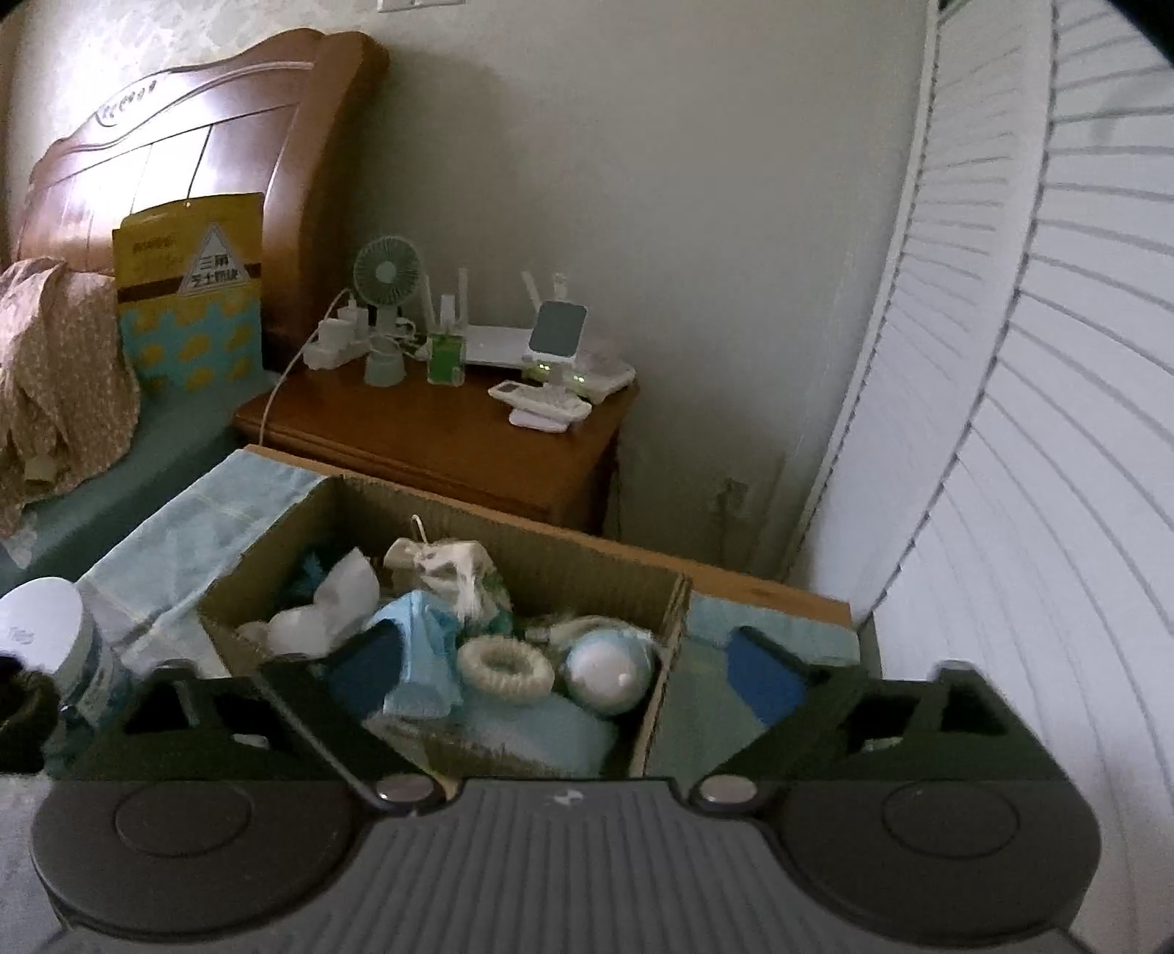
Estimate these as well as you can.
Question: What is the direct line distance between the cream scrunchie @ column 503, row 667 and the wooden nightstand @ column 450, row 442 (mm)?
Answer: From the cream scrunchie @ column 503, row 667 to the wooden nightstand @ column 450, row 442 it is 416mm.

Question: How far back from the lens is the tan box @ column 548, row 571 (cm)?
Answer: In camera coordinates, the tan box @ column 548, row 571 has a depth of 30.5cm.

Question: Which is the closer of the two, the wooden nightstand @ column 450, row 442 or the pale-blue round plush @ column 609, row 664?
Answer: Checking the wooden nightstand @ column 450, row 442 against the pale-blue round plush @ column 609, row 664, the one with less depth is the pale-blue round plush.

